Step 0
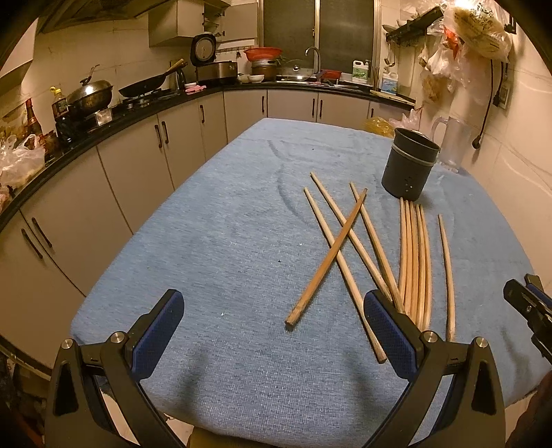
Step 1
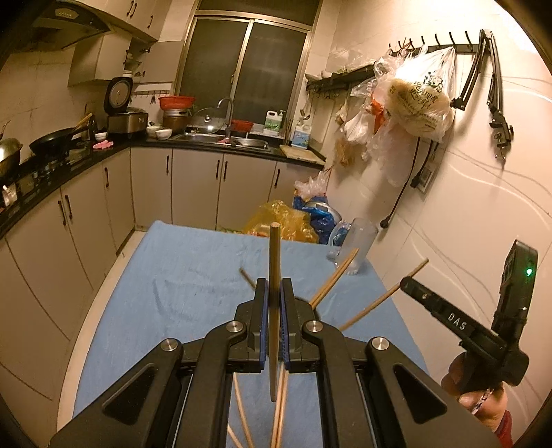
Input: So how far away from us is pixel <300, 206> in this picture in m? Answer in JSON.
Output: {"answer_m": 1.147}
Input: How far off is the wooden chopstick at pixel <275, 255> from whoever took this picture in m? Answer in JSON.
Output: {"answer_m": 0.103}
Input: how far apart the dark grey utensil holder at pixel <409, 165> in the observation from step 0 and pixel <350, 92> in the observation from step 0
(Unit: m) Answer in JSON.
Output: {"answer_m": 1.294}
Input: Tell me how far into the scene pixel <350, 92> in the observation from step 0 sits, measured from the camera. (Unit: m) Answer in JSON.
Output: {"answer_m": 1.180}
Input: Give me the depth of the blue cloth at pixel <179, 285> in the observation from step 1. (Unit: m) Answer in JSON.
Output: {"answer_m": 0.421}
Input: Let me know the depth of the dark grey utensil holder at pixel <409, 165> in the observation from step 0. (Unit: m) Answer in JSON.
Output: {"answer_m": 0.262}
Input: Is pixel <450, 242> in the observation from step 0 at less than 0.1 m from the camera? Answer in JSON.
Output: {"answer": false}
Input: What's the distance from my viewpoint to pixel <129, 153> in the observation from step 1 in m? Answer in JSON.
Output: {"answer_m": 1.211}
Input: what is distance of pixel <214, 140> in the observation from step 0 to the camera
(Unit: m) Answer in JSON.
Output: {"answer_m": 1.463}
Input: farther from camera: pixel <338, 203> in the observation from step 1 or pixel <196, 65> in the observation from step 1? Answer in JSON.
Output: {"answer": "pixel <196, 65> in the observation from step 1"}
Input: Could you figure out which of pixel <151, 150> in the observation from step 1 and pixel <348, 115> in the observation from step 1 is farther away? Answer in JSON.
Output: {"answer": "pixel <151, 150> in the observation from step 1"}
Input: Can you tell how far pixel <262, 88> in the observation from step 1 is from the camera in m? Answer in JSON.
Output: {"answer_m": 1.657}
